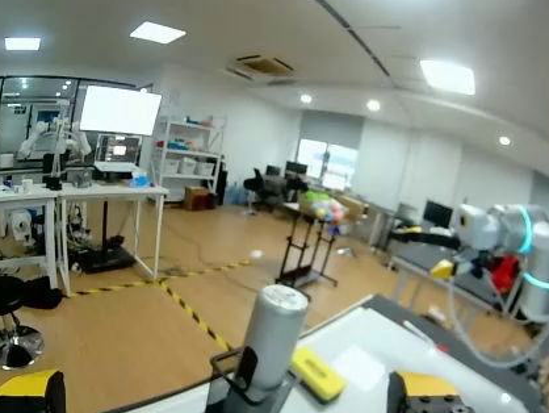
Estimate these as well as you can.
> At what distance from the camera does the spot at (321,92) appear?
4.56 metres
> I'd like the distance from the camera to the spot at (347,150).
5.24 metres
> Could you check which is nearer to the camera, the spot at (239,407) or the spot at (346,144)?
the spot at (239,407)
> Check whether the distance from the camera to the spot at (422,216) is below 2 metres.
no
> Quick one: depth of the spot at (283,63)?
3.76 metres
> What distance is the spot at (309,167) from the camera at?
5.71 metres
